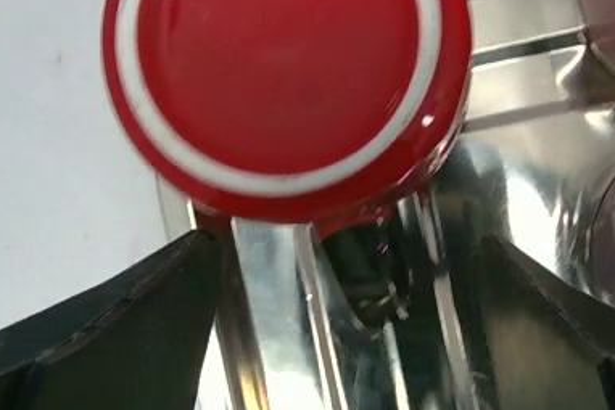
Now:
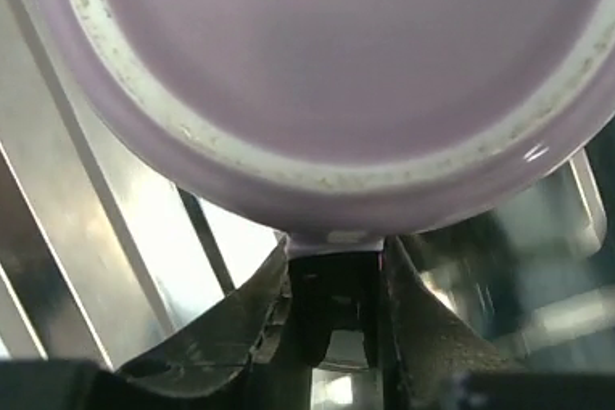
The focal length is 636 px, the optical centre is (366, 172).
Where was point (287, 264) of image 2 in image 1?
on the gripper
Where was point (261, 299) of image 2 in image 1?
on the gripper
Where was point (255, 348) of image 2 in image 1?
on the gripper
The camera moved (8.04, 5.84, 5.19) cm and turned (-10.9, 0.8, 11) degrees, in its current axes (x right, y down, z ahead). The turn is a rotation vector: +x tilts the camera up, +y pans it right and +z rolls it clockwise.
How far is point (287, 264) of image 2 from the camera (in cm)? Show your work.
Match in image 1: it moves with the camera, so can't triangulate
Depth by eye ≈ 11.8 cm
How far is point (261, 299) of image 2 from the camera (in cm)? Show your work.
Match in image 1: it moves with the camera, so can't triangulate
Depth by eye ≈ 10.0 cm
